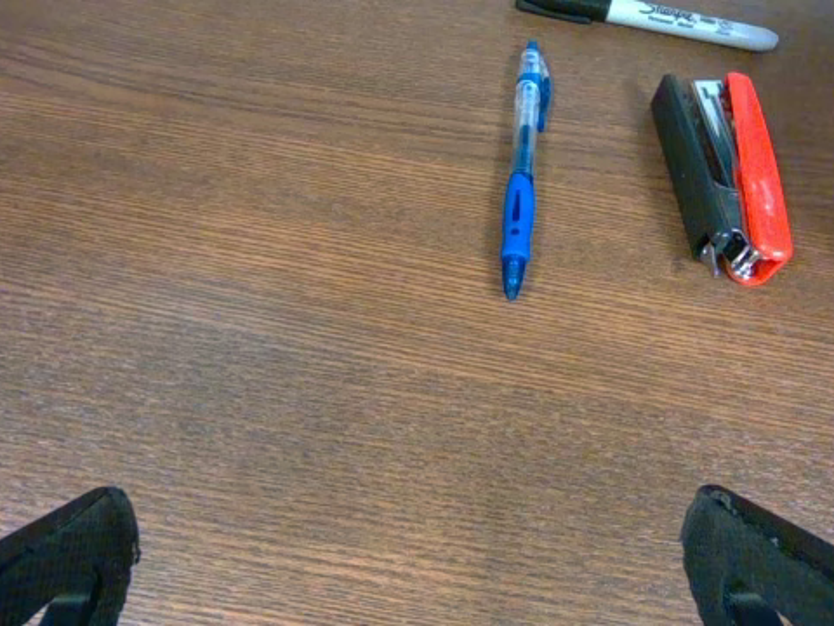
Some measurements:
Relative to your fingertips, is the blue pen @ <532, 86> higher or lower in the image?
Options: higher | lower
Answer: higher
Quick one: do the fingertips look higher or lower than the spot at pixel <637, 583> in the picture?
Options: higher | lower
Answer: higher
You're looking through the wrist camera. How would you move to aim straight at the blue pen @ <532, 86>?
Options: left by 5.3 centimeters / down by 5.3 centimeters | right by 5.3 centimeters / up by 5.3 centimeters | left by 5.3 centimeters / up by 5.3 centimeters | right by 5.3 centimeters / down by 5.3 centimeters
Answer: right by 5.3 centimeters / up by 5.3 centimeters
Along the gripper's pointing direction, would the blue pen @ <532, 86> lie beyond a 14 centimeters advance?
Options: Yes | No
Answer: Yes
